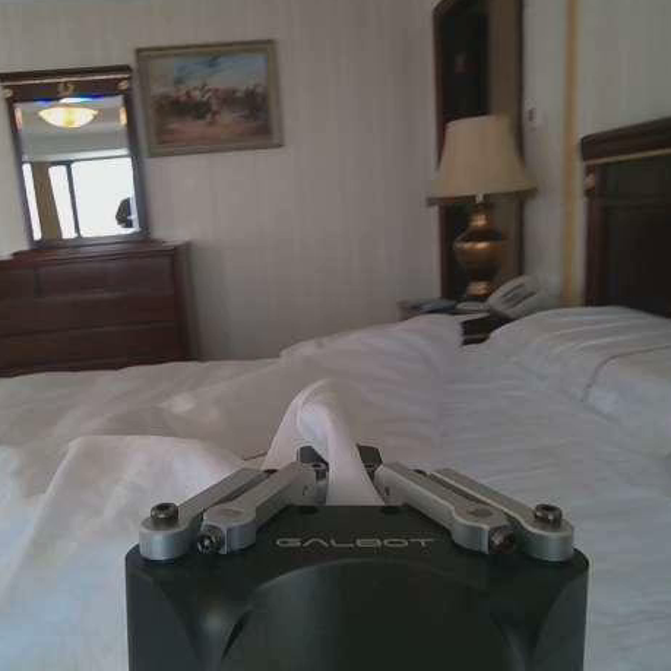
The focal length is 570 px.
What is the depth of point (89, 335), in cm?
305.4
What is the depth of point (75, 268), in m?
2.98
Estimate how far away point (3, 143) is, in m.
3.27
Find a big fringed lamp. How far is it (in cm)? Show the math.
Pixel: (481, 165)
Opposite edges: (463, 268), (500, 115)
Size in the image = √((500 - 463)² + (268 - 115)²) = 157 px
Actual size ≈ 59.5 cm
Depth = focal length · actual size / size in the image = 570 · 59.5 / 157 = 216.0 cm
